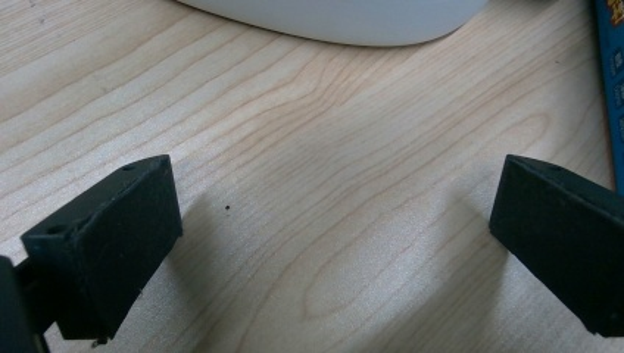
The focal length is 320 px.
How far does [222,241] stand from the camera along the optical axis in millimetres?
94

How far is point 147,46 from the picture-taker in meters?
0.121

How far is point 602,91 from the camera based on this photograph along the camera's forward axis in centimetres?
11.5

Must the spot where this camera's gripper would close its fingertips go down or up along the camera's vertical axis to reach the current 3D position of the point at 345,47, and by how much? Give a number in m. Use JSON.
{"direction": "up", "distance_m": 0.045}

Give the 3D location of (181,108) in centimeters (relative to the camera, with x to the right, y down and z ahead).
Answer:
(-4.5, -2.4, 11.1)

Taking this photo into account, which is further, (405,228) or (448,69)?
(448,69)

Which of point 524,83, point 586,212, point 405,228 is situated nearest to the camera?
point 586,212

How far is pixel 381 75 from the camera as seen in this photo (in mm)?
117

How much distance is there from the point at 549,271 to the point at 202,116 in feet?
0.351

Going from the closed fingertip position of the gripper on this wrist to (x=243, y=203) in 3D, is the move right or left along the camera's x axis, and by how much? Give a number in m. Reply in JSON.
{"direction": "left", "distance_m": 0.026}

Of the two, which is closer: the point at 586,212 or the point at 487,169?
the point at 586,212

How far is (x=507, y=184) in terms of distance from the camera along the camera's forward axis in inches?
3.14

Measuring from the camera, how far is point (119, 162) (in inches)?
4.07

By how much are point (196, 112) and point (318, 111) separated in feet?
0.139

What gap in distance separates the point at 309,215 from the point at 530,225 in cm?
5.7

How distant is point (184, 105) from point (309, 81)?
4.5cm

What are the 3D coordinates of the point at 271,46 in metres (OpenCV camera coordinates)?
(-0.016, -0.050, 0.121)

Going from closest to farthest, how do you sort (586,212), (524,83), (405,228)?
(586,212)
(405,228)
(524,83)

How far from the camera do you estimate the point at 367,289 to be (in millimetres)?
89

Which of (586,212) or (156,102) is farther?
(156,102)

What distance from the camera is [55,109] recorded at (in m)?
0.111

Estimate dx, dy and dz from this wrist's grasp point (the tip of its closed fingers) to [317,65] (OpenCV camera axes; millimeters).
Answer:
(-3, -37, 11)

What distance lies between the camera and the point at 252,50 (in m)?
0.121

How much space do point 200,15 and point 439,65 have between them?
95 mm

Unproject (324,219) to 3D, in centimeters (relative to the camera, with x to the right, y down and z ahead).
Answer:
(0.4, 1.3, 9.7)

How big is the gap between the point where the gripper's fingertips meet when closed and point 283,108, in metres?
0.025

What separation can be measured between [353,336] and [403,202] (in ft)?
0.135
